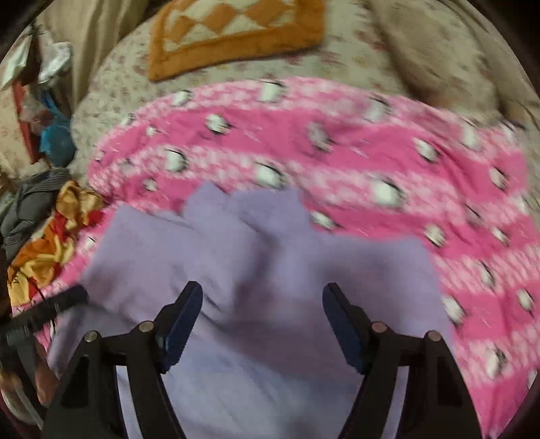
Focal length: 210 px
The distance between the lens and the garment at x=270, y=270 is 0.235 meters.
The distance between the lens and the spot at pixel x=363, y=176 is 0.262 meters.
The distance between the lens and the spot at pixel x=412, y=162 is 0.231 meters.
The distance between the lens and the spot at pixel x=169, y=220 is 0.312 meters.
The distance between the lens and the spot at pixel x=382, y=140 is 0.243 meters.
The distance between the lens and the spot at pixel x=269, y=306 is 0.202 meters.
